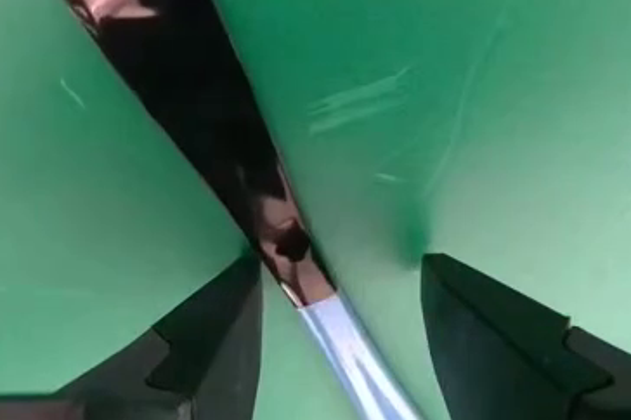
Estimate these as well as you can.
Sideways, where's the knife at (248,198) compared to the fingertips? 1.7 centimetres to the left
